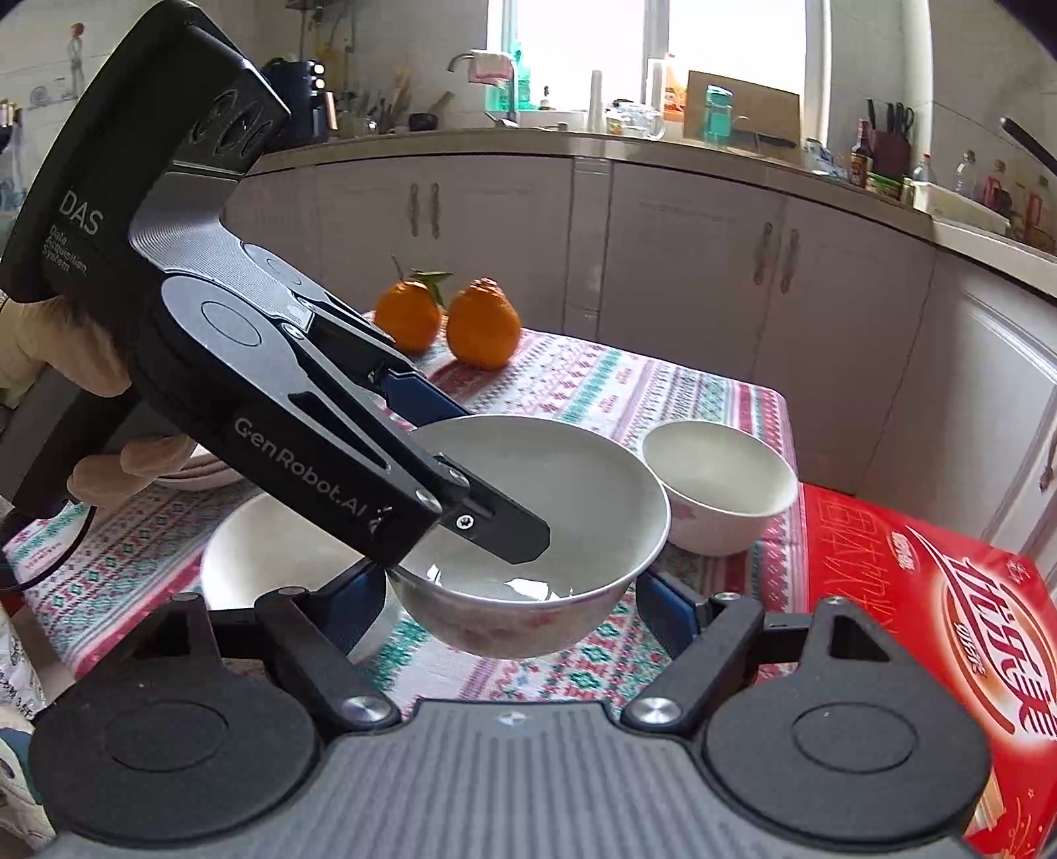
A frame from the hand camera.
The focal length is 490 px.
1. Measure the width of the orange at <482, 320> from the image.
7.8cm
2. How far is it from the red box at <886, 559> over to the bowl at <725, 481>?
16.2cm
